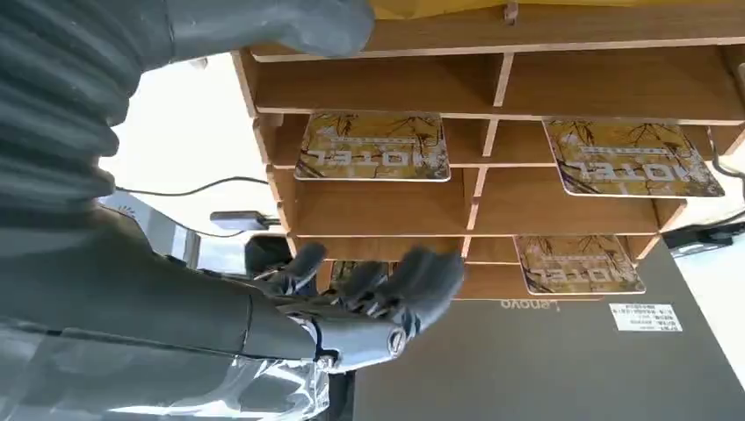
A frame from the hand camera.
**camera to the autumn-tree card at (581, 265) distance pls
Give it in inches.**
7.6 inches

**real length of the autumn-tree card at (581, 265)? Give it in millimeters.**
55 millimeters

